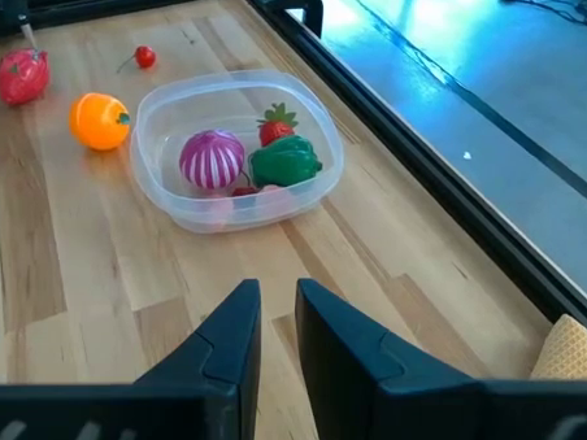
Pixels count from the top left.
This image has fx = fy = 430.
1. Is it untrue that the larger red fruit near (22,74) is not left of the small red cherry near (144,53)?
Yes.
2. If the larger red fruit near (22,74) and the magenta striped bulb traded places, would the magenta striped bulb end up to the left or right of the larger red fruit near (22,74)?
Left.
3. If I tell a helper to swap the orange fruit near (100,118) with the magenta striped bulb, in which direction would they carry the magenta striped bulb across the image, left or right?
Left.
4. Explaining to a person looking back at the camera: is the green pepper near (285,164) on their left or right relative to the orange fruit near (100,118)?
Left.
